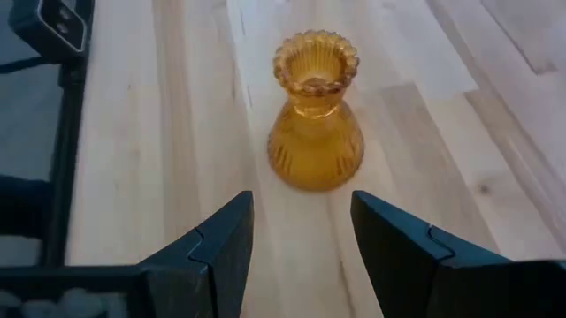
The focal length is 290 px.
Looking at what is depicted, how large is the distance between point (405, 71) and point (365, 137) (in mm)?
70

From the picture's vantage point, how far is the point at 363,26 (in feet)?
0.839

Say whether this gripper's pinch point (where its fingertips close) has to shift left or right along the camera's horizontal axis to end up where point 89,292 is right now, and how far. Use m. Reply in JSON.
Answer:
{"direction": "left", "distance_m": 0.033}

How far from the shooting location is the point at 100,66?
0.274 m

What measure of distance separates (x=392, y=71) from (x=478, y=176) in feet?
0.333

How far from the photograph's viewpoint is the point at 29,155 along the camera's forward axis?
0.238 meters

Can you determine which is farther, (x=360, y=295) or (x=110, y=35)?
(x=110, y=35)

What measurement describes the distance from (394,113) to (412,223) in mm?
158

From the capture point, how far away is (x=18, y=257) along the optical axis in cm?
20.5

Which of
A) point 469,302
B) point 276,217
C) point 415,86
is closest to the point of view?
point 469,302

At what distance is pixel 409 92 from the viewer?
8.79 inches

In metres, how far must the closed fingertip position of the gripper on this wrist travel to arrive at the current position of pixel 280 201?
0.093

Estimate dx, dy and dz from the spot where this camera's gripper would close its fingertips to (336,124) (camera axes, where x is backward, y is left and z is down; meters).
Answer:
(-0.052, -0.022, -0.038)

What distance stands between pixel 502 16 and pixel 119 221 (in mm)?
350

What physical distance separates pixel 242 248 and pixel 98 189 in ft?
0.617

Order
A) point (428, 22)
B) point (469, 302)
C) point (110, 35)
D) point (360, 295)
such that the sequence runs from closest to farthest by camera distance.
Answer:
point (469, 302), point (360, 295), point (428, 22), point (110, 35)

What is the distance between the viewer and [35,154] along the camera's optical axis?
0.238 metres

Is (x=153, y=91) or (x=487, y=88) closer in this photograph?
(x=487, y=88)

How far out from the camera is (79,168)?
23.1 centimetres

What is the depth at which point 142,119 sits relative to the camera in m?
0.243

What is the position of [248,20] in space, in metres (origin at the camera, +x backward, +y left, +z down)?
(-0.275, 0.030, -0.133)

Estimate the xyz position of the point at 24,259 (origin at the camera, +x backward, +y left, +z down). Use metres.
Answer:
(-0.203, 0.182, 0.072)

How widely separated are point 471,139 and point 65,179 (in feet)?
1.013

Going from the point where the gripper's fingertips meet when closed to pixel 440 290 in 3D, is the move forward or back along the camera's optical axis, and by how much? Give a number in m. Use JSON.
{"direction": "back", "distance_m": 0.051}

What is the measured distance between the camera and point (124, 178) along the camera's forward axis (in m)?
0.223

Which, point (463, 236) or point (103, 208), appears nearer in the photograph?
point (463, 236)

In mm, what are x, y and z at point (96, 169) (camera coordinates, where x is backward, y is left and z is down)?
(-229, 146, 8)
